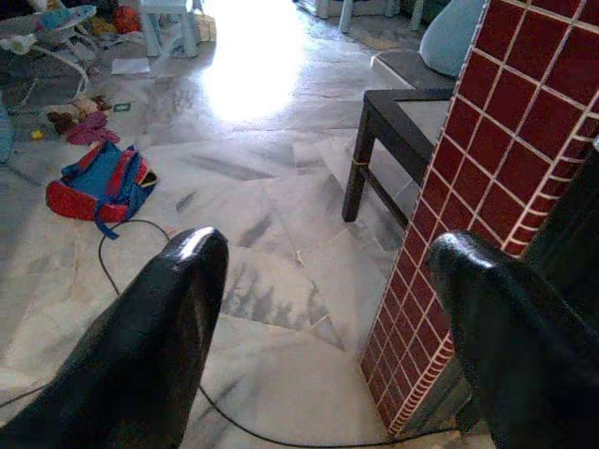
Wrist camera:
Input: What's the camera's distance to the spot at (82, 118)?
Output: I'd estimate 151.9 cm.
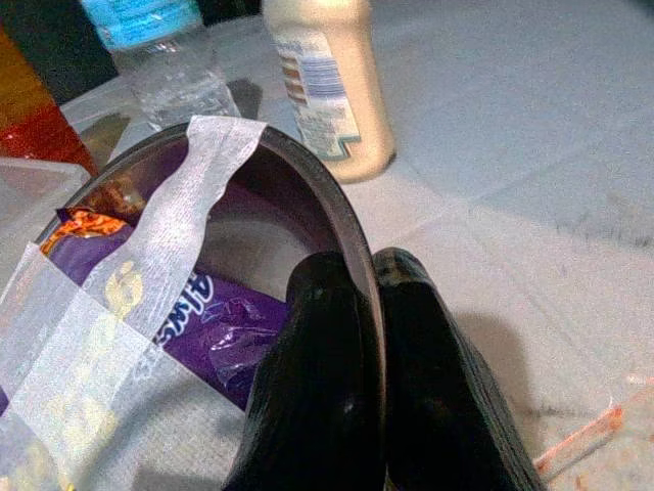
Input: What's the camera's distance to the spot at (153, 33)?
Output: I'd estimate 23.1 cm.
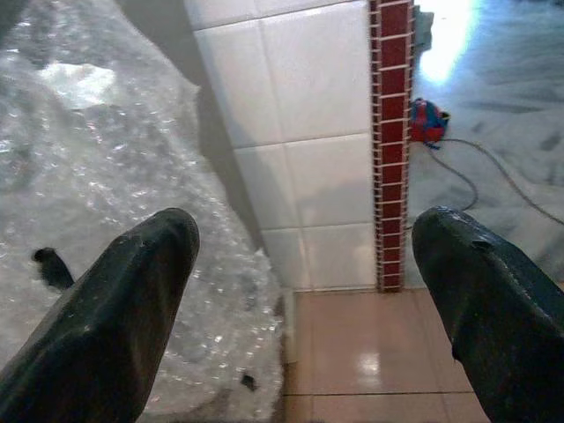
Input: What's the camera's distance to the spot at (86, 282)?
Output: I'd estimate 6.4 cm.
